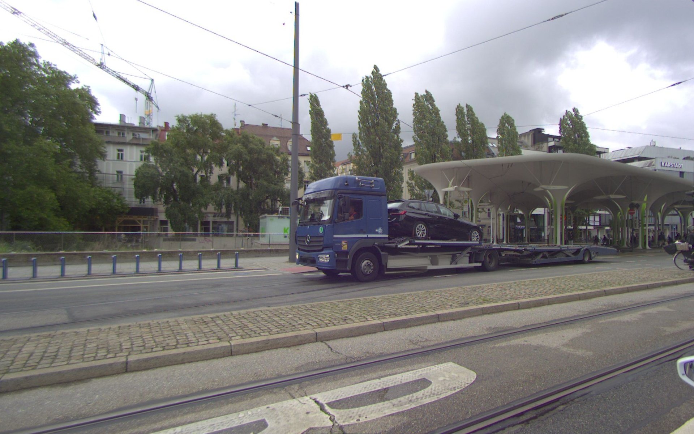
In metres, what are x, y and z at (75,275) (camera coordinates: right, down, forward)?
(-8.82, 1.71, 11.45)

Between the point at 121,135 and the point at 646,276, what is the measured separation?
66663 mm

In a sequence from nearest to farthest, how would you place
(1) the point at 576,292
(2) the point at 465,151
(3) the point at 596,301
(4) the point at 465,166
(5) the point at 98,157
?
1. (3) the point at 596,301
2. (1) the point at 576,292
3. (4) the point at 465,166
4. (5) the point at 98,157
5. (2) the point at 465,151

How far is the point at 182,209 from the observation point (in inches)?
1839

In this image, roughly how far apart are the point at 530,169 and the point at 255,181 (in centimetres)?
3954

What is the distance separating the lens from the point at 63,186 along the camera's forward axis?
39710mm

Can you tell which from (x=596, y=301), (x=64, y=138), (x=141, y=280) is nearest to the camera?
(x=596, y=301)

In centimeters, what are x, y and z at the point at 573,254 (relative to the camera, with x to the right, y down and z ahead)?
(1077, 160, 1714)

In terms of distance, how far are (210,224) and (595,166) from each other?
54450 mm

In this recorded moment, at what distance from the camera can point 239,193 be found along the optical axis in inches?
1969

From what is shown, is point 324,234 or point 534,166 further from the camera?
point 534,166

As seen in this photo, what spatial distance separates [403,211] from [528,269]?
5.05 meters

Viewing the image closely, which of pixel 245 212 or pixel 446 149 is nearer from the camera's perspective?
pixel 245 212

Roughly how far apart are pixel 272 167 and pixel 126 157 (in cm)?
2478

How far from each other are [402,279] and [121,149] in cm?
6210

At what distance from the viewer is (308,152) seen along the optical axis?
57.7 meters

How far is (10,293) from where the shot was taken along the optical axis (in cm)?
794

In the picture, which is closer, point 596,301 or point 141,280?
point 596,301

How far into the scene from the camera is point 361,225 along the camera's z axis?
10.5 metres

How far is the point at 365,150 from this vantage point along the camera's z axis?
58.3 m

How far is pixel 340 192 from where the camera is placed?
10565 millimetres

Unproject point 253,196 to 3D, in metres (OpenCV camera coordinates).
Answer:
(-13.31, -3.04, 49.02)

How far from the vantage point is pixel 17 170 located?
107ft
